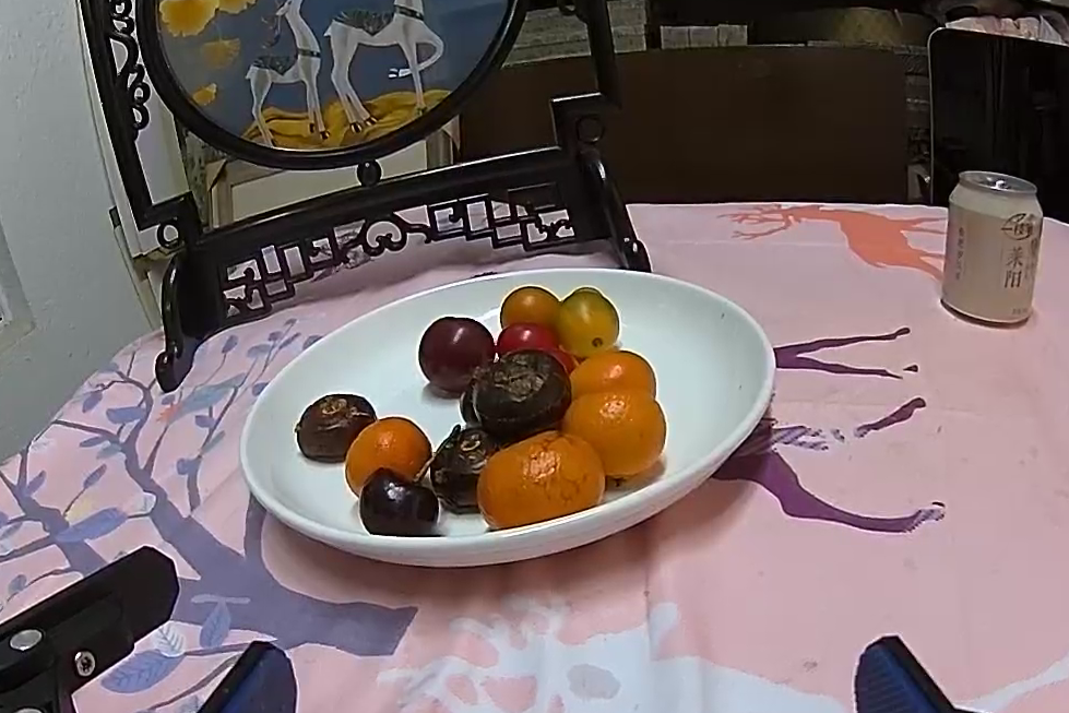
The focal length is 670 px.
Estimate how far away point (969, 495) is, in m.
0.25
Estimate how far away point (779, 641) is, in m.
0.21
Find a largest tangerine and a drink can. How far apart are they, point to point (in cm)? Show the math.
Largest tangerine: at (543, 477), depth ≈ 22.8 cm
Drink can: at (985, 281), depth ≈ 35.3 cm
Offset in the image plane ≈ 28.8 cm
Depth offset = 35.3 - 22.8 = 12.5 cm
Total distance = √(offset in the image plane² + depth offset²) = √(28.8² + 12.5²) = 31.4 cm
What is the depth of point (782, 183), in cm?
107.2
